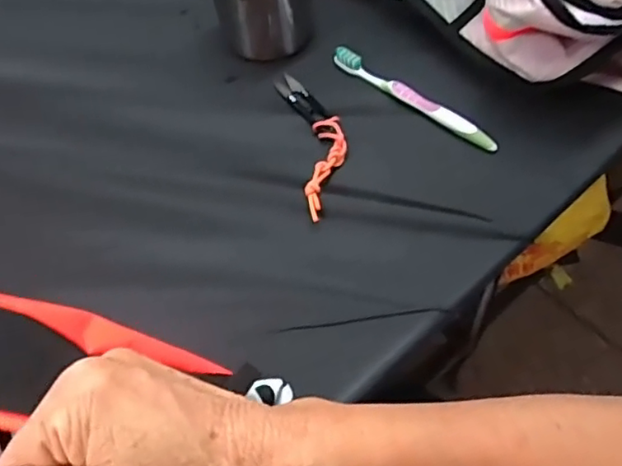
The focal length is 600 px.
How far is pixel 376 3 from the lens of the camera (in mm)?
676

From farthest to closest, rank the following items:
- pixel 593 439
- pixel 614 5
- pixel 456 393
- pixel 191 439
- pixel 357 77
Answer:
1. pixel 456 393
2. pixel 357 77
3. pixel 614 5
4. pixel 593 439
5. pixel 191 439

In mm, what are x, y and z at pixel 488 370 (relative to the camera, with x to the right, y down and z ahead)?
(358, 277, 1186)

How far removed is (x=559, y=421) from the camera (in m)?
0.246

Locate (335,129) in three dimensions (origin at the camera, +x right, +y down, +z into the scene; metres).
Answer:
(0.023, -0.093, 0.536)

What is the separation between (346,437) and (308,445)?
0.015 meters

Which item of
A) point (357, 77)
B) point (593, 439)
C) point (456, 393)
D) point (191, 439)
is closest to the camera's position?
point (191, 439)

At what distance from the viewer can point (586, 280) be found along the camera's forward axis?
49.18 inches

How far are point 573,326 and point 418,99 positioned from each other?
82.2cm

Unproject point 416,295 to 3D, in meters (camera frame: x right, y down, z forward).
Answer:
(0.081, 0.047, 0.451)

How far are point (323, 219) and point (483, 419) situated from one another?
10.57 inches

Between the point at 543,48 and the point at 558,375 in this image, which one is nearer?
the point at 543,48

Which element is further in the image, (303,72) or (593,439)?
(303,72)

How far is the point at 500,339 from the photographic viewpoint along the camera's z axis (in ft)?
3.912

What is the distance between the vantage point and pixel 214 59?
626 millimetres

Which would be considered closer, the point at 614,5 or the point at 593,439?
the point at 593,439

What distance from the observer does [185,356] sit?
34.7 centimetres

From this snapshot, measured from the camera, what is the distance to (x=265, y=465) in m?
0.219

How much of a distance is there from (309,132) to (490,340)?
80.6 centimetres

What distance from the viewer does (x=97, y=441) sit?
0.678 feet

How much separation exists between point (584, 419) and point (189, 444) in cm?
16.1

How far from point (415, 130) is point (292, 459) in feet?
1.250

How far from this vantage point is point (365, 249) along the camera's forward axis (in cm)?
47.5
